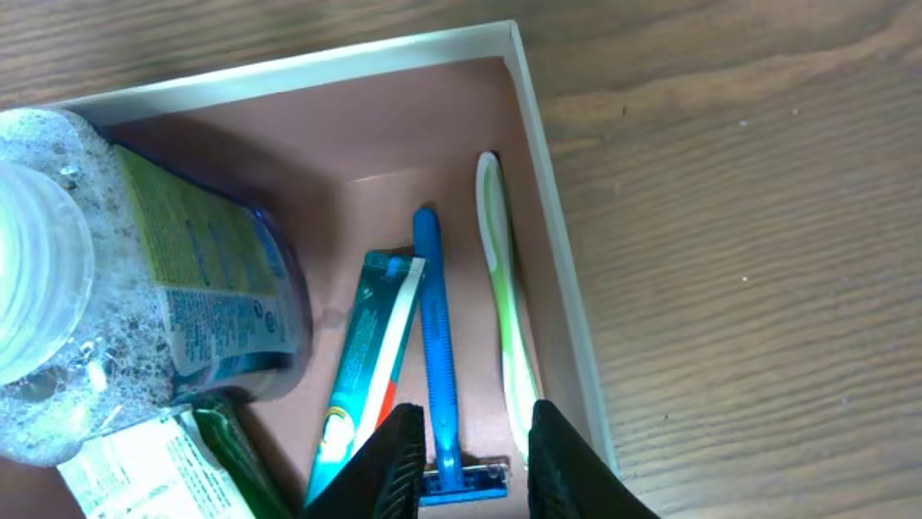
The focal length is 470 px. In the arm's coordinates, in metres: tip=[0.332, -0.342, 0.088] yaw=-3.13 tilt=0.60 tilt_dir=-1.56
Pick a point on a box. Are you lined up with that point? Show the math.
Box: at (340, 134)
Going straight down, the gripper lands at: (462, 378)
Error right in the picture ~ -0.040 m
Error up in the picture ~ 0.081 m
Picture right, in the arm's axes = (cos(yaw), sin(yaw)) = (cos(-3.13), sin(-3.13)) = (-1.000, -0.012)
Picture up, in the arm's axes = (-sin(yaw), cos(yaw)) = (0.012, -1.000)
Move = error right * picture right + error up * picture up = -0.040 * (-1.000, -0.012) + 0.081 * (0.012, -1.000) = (0.041, -0.081) m
Goal = tip + move = (0.332, -0.342) + (0.041, -0.081) = (0.373, -0.423) m
Distance to move = sqrt(0.041**2 + (-0.081)**2) = 0.091 m
Lined up (within 0.02 m)? 0.091 >= 0.02, so no
